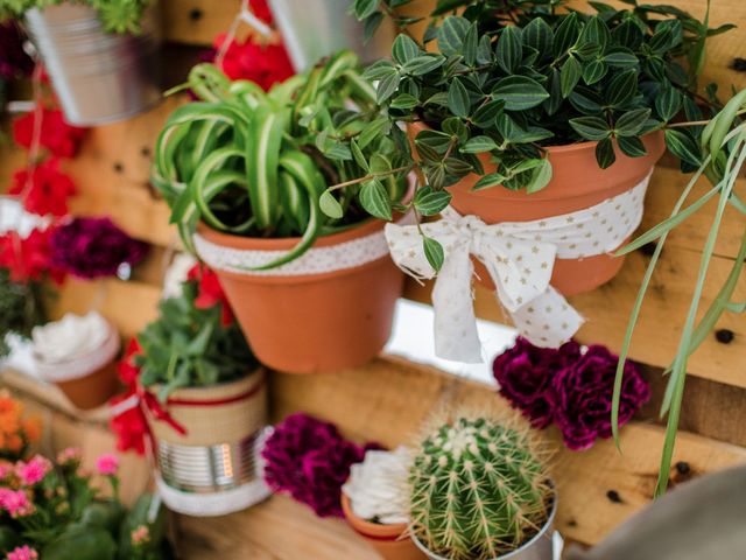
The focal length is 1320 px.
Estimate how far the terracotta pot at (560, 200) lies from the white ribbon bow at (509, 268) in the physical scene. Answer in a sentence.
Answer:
The distance is about 5.1 cm.
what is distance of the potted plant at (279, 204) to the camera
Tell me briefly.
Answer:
About 83.1 cm.
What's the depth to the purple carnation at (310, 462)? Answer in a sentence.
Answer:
That's 93.9 cm.
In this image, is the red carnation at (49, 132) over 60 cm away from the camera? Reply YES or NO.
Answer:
YES
